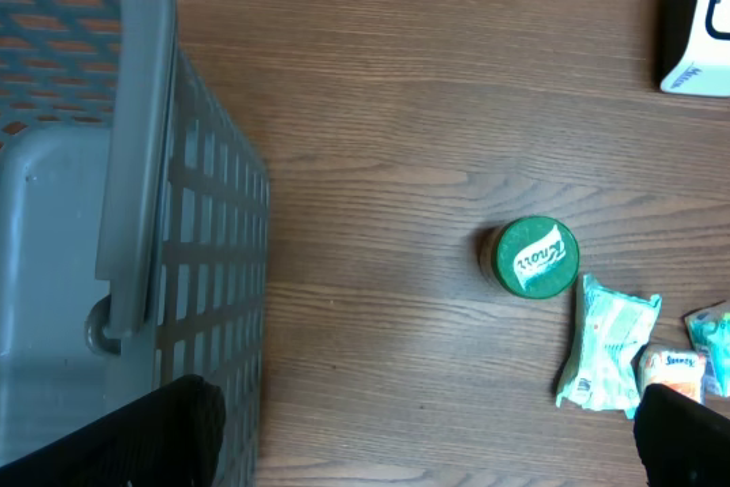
Give the distance from the end effector fingertips to the grey basket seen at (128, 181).
A) 12.5 centimeters B) 6.8 centimeters
A) 12.5 centimeters
The green-lidded jar: how far in front of the fingers, along the direction the hand points?
A) 22.8 centimeters B) 12.8 centimeters
A) 22.8 centimeters
quick check: the green-lidded jar left or right of the tool tip
A) left B) right
B) right
